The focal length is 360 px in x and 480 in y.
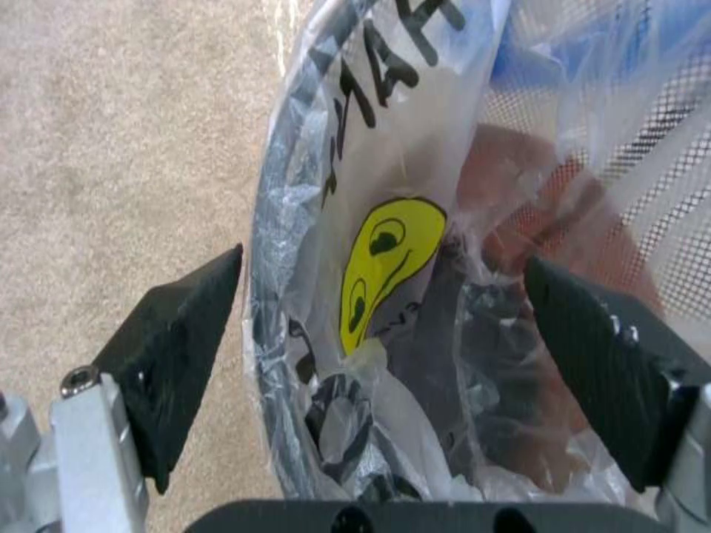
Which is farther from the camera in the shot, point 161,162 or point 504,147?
point 161,162

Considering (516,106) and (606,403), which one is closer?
(606,403)

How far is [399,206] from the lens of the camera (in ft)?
0.610

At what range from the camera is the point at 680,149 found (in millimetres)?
174

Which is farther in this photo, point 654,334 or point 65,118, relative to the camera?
point 65,118

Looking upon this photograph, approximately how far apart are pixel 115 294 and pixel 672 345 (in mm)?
425

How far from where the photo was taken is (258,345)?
103 mm

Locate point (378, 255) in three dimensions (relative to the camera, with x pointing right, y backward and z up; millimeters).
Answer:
(12, -201, 4)

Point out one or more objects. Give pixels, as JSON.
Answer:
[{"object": "crinkly clear plastic bag", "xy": [386, 244]}]

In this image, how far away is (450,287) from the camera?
12.63 inches

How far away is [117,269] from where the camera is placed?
36.9 centimetres

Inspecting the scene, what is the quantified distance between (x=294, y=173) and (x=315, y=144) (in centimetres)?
1.0

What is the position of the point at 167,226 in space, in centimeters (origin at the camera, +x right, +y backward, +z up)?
(-20.2, -38.0, 3.1)

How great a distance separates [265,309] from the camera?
0.348 ft

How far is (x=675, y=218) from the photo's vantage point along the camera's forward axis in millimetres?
184

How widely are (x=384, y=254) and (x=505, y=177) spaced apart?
10.4 cm

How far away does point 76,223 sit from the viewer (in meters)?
0.378

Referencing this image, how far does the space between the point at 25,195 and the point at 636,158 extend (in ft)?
1.780
